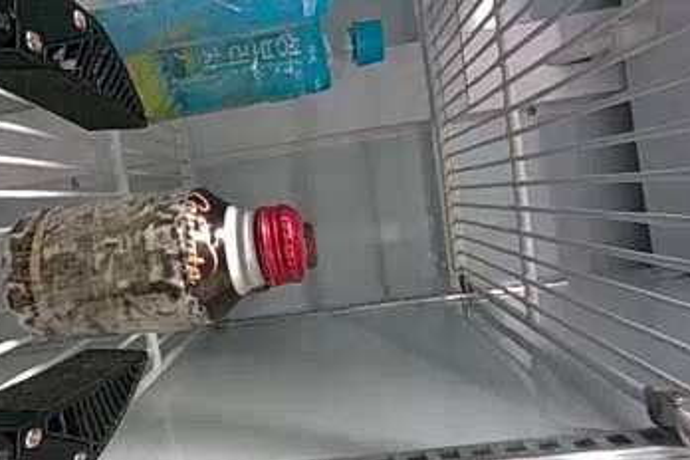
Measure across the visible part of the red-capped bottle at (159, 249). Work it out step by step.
True size ~ 6.3 cm
Edge pixels: (155, 193), (165, 332)
Size in pixels = sqrt((165 - 155)**2 + (332 - 193)**2) = 139 px
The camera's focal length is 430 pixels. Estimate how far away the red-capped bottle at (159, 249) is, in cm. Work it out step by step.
Distance = focal length * true size / size in pixels = 430 * 6.3 / 139 = 19.5 cm
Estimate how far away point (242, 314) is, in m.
0.497
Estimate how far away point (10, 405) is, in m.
0.112
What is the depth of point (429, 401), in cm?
24.7
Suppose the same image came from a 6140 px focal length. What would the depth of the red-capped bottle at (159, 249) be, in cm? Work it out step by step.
Distance = focal length * true size / size in pixels = 6140 * 6.3 / 139 = 278.3 cm
